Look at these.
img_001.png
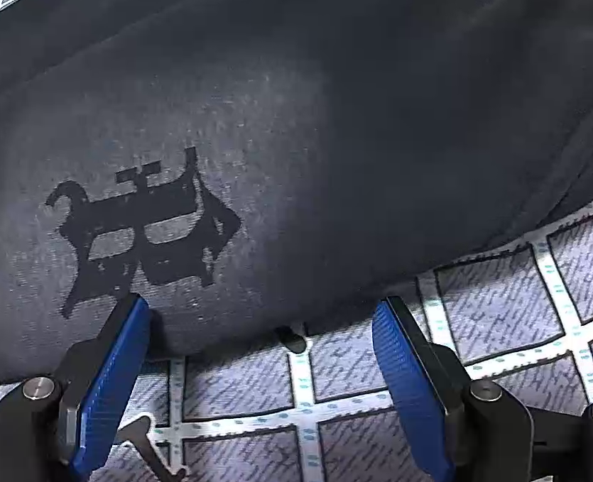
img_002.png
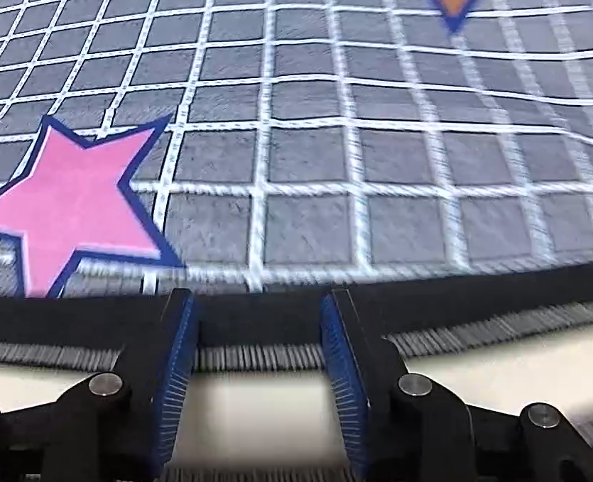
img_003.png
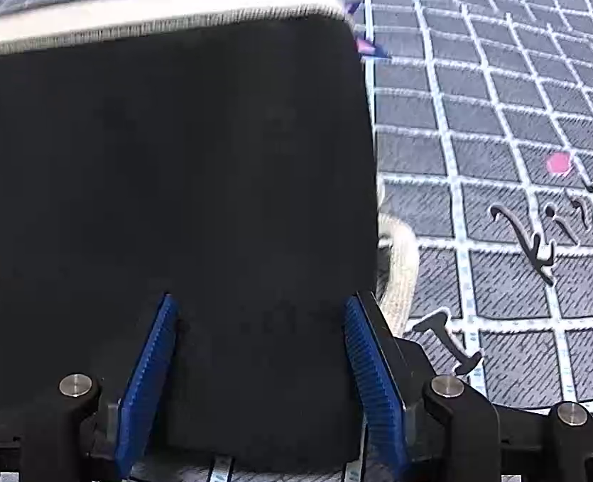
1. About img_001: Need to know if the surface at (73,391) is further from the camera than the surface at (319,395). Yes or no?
No.
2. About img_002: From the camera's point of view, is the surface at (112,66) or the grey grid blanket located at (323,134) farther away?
The surface at (112,66) sits farther back.
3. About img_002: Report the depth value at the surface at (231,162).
Roughly 20 cm from the viewpoint.
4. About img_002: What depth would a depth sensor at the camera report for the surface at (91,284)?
Its depth is about 16 cm.
